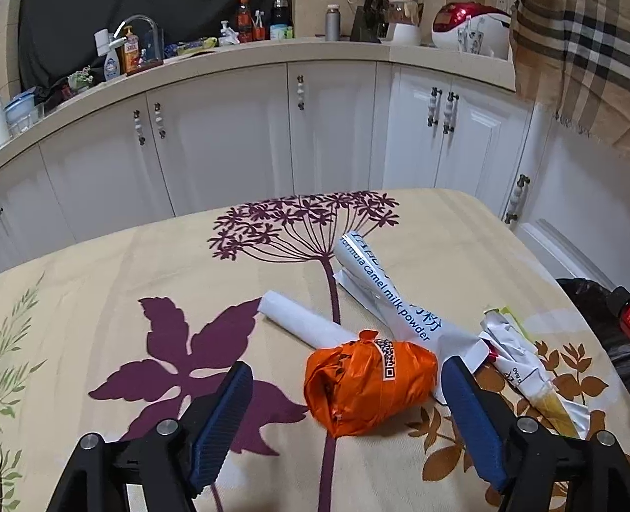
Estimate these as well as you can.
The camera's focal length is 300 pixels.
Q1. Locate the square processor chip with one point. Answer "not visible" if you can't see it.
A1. not visible

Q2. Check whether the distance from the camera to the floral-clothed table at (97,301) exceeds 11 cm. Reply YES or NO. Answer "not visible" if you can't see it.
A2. YES

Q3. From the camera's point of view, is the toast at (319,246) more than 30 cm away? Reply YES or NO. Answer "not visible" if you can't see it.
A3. not visible

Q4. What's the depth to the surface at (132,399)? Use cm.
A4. It's roughly 13.6 cm from the lens.

